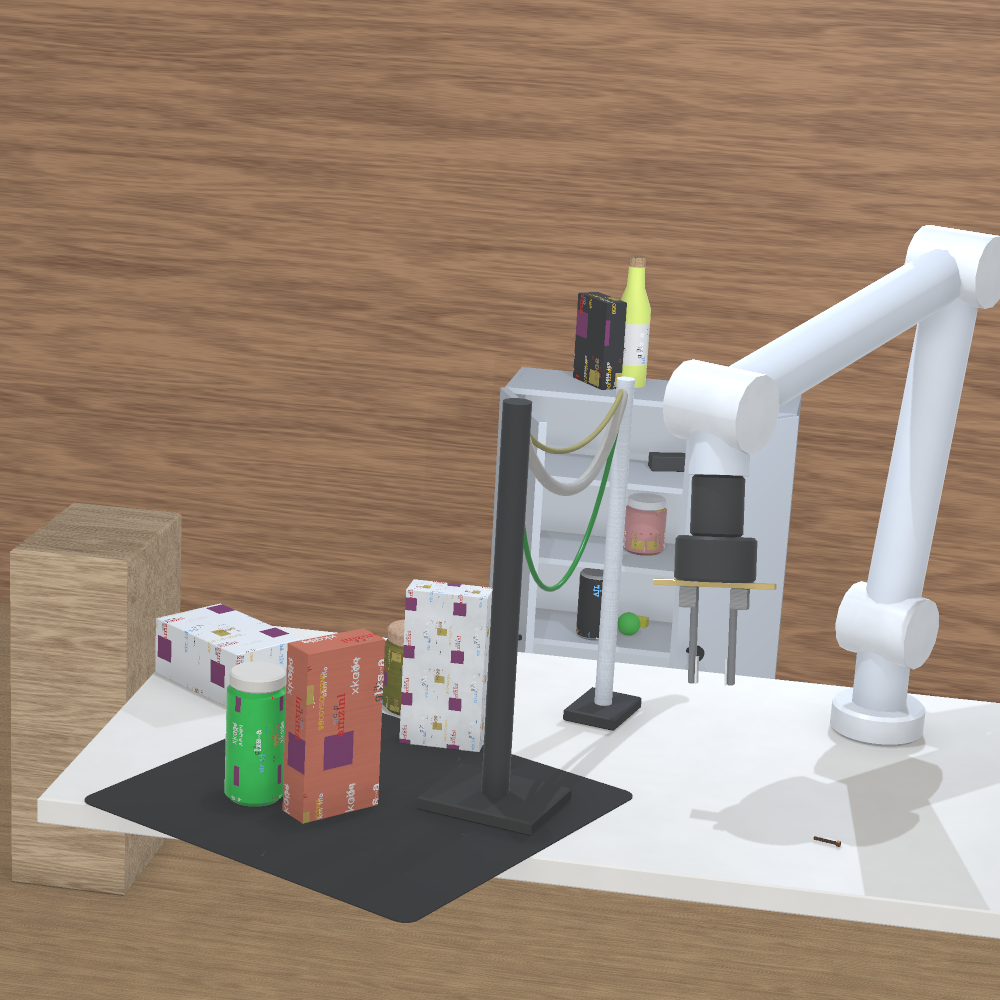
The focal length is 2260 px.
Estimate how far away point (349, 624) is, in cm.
493.6
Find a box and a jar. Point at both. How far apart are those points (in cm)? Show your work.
Box: at (333, 724), depth: about 226.7 cm
Jar: at (255, 733), depth: about 228.1 cm
Difference in the image plane: about 8.1 cm
Depth difference = 228.1 - 226.7 = 1.4 cm
Straight-line distance = sqrt(difference in the image plane^2 + depth difference^2) = sqrt(8.1^2 + 1.4^2) = 8.2 cm
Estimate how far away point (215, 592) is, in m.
4.97
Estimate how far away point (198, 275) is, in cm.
479.0
